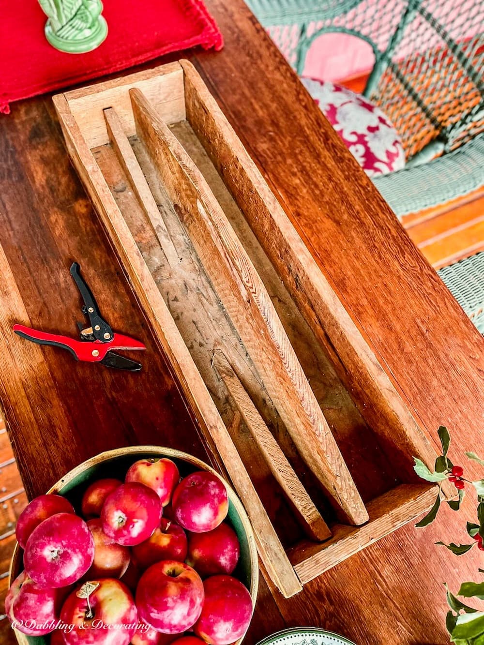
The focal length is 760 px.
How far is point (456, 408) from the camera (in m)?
1.11
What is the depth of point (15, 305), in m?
1.15
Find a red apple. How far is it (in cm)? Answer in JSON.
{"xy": [59, 551], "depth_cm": 81.3}
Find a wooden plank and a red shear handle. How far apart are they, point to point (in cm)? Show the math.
Wooden plank: at (178, 354), depth ≈ 102.8 cm
Red shear handle: at (79, 346), depth ≈ 111.2 cm
Offset in the image plane ≈ 15.2 cm
Depth offset = 111.2 − 102.8 = 8.4 cm
Total distance = √(offset in the image plane² + depth offset²) = √(15.2² + 8.4²) = 17.4 cm
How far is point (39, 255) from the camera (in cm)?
118.5
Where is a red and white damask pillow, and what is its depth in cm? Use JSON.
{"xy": [359, 127], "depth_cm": 171.5}
